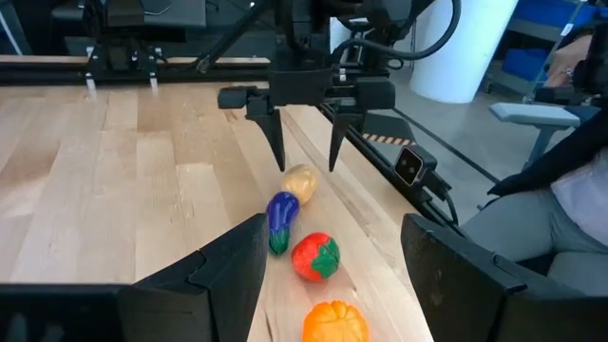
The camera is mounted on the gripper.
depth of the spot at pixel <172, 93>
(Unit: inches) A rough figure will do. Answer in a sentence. The spot at pixel <172, 93> appears at a camera distance of 23 in.
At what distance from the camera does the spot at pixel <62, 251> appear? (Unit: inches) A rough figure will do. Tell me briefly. The spot at pixel <62, 251> sits 11 in from the camera.
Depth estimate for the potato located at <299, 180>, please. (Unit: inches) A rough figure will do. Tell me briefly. The depth of the potato located at <299, 180> is 14 in.
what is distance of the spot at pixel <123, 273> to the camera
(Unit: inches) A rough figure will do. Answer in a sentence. The camera sees the spot at pixel <123, 273> at a depth of 11 in.
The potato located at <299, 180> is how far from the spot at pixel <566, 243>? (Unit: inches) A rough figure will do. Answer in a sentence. The distance from the spot at pixel <566, 243> to the potato located at <299, 180> is 28 in.
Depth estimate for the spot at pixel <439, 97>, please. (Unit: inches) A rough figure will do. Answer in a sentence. From the look of it, the spot at pixel <439, 97> is 126 in from the camera.
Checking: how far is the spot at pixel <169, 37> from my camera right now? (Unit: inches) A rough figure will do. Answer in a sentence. The spot at pixel <169, 37> is at a depth of 34 in.
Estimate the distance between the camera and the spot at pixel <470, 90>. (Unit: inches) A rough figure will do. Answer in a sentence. The camera is separated from the spot at pixel <470, 90> by 123 in.
